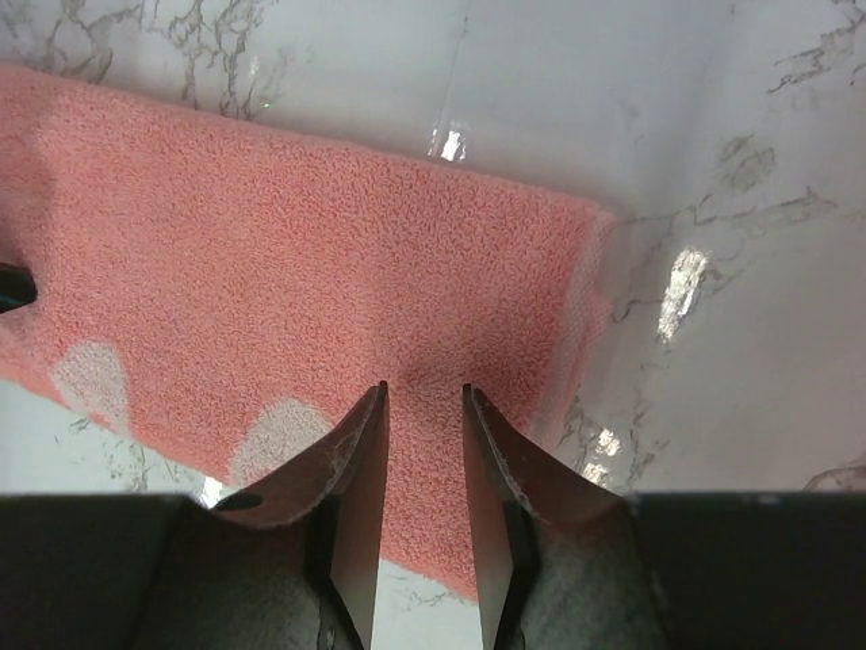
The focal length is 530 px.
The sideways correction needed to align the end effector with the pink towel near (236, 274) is 5.9 centimetres left.
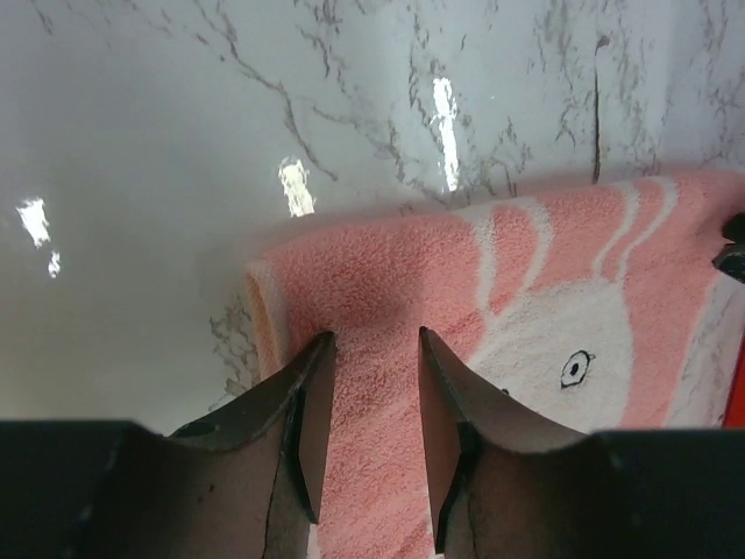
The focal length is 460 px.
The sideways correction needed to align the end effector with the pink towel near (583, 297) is 9.2 centimetres right.
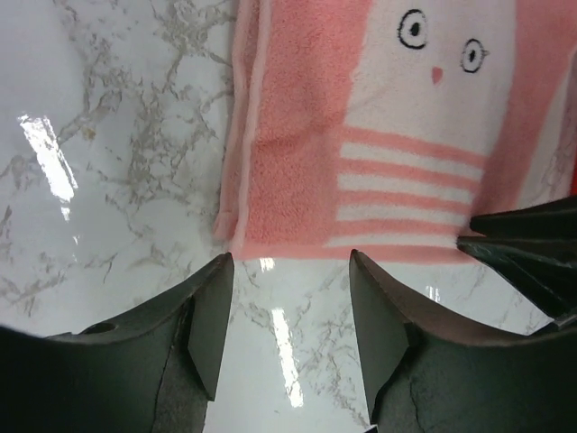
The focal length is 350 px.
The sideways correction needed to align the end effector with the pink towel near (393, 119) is 6.1 centimetres right.
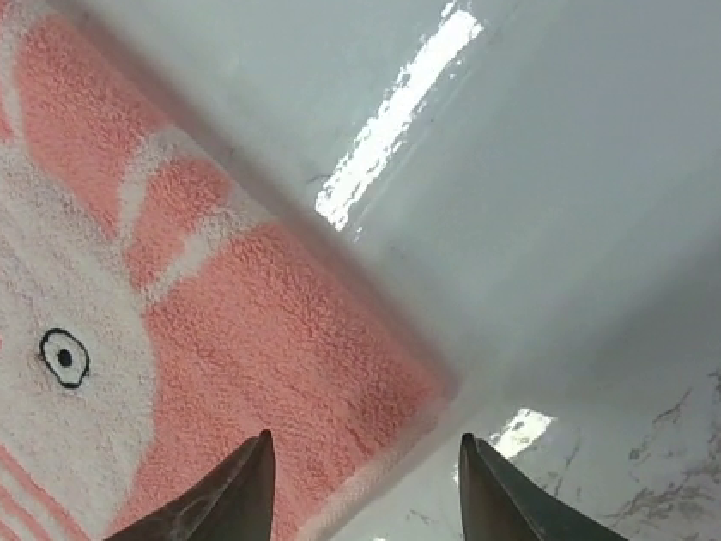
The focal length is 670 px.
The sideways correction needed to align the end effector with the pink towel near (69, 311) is 9.2 centimetres left.
